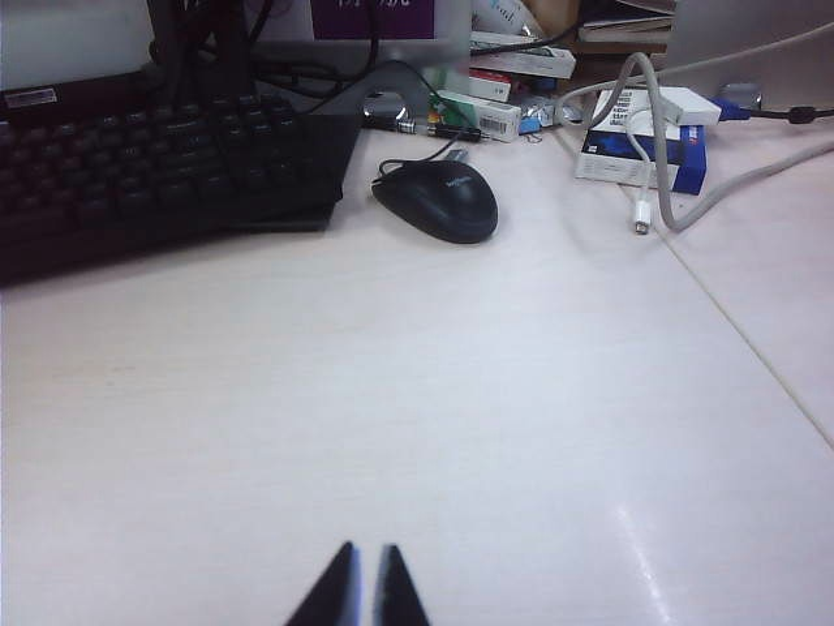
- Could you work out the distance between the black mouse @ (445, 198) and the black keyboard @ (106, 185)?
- distance from the black mouse @ (445, 198) to the black keyboard @ (106, 185) is roughly 22.0 cm
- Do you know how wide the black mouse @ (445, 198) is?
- The black mouse @ (445, 198) is approximately 5.7 cm in width.
